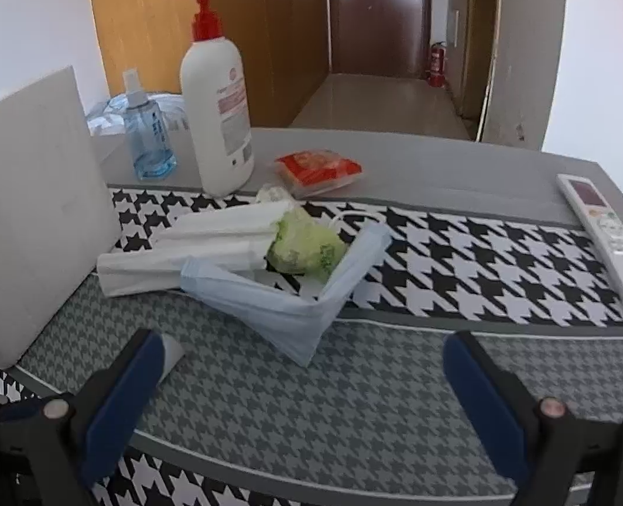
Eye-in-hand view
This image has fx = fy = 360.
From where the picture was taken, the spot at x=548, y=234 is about 27.2 cm away.
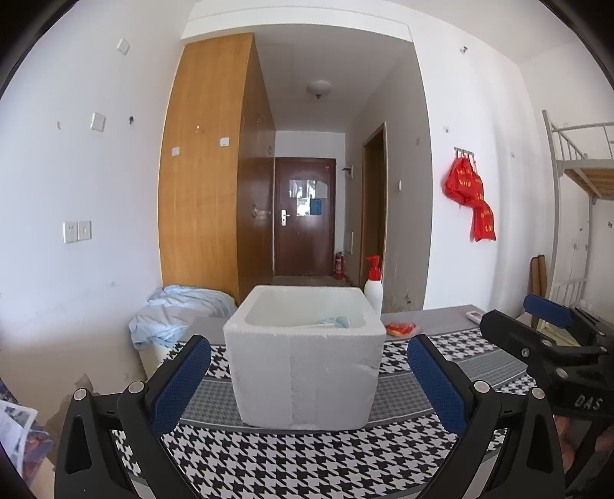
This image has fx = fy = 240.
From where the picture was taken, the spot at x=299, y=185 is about 381.1 cm away.
